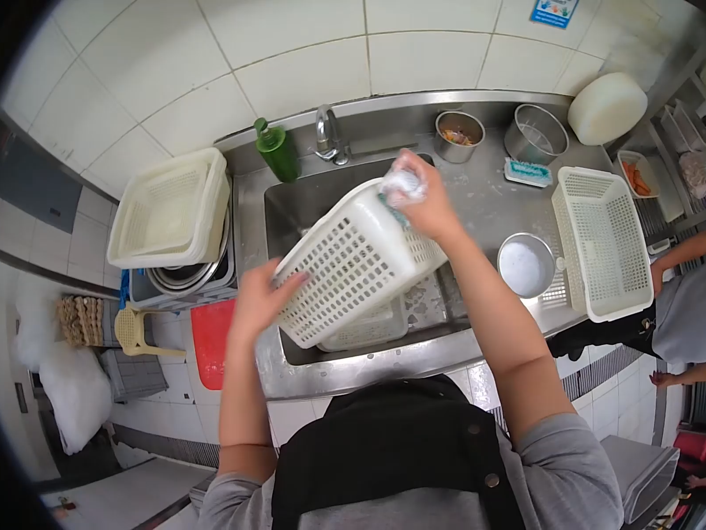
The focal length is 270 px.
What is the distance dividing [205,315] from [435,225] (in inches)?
40.33

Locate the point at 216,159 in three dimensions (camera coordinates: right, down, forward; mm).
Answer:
(-348, -258, 582)

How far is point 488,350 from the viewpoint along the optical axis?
34.7 centimetres

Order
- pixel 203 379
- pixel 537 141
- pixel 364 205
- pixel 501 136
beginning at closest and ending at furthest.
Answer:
1. pixel 364 205
2. pixel 537 141
3. pixel 501 136
4. pixel 203 379

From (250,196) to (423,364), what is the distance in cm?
67.4

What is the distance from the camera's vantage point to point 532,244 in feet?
1.901

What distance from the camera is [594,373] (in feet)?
3.967

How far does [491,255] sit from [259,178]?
0.709 meters

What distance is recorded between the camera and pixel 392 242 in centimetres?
33.5

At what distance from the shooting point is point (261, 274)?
0.379 meters

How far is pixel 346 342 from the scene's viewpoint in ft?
3.016

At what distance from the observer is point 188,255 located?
1.705ft

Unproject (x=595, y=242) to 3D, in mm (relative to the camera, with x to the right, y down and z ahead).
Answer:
(751, -68, 596)

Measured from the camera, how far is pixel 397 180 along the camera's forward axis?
31.9cm

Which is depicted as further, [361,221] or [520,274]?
[520,274]

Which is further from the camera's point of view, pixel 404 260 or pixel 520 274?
pixel 520 274

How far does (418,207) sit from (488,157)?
22.74 inches

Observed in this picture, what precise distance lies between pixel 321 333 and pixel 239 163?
2.105 feet

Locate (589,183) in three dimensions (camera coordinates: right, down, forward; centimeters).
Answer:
(71.8, -25.4, 56.8)

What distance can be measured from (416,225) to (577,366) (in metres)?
1.733

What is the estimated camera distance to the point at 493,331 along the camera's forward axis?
1.079 feet

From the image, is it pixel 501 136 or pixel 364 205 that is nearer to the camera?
pixel 364 205

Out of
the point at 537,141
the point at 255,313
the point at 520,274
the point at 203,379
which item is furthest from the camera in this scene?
the point at 203,379
